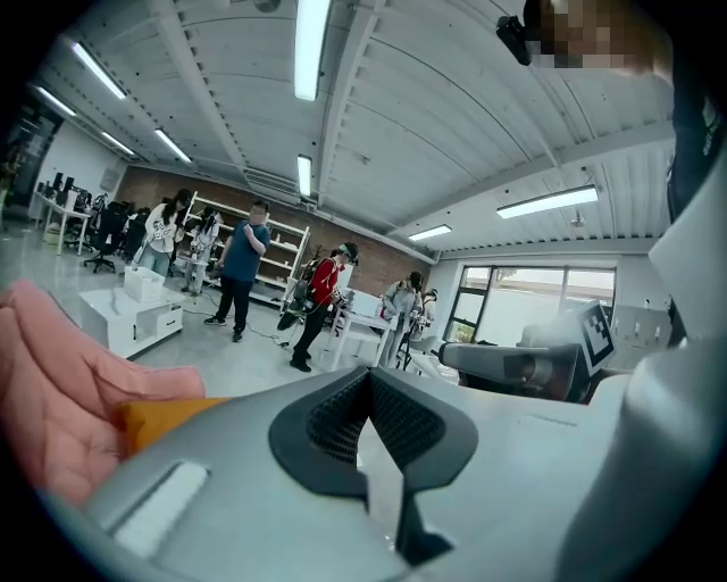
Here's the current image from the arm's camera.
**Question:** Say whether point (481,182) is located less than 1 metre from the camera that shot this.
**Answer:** no

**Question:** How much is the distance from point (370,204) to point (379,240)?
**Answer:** about 1.27 metres

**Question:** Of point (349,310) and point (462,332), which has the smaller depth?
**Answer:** point (349,310)

